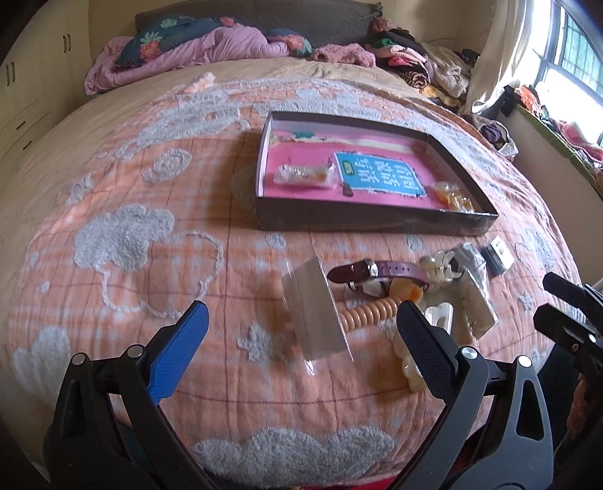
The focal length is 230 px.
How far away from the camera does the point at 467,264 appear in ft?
0.65

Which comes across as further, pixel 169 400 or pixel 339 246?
pixel 339 246

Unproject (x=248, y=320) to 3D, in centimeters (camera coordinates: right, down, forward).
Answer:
(-4.0, 6.1, 16.6)

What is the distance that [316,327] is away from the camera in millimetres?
150

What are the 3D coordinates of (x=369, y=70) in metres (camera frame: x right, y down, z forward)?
(0.388, -0.961, 1.018)

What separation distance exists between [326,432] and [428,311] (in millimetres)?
122

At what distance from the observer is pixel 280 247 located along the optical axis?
0.21 meters

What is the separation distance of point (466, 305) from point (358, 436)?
0.509 feet

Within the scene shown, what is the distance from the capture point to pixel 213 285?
178 mm

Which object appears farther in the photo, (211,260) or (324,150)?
(324,150)

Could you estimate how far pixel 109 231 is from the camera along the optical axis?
0.646 feet

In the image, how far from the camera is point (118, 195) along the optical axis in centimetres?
23.8

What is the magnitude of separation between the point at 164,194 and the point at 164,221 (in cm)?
5.2

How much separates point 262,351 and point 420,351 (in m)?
0.11

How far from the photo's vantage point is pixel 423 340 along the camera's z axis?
80 millimetres

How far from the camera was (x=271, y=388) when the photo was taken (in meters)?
0.14

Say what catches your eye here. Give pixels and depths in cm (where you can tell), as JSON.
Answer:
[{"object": "bagged trinket", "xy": [303, 175], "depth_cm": 25.0}, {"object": "maroon watch", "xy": [377, 271], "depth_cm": 15.7}, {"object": "beaded bracelet", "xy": [368, 313]}, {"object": "dark shallow box", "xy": [377, 222], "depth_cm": 21.8}, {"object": "clear bag", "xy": [315, 313]}]

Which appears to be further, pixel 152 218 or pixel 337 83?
pixel 337 83
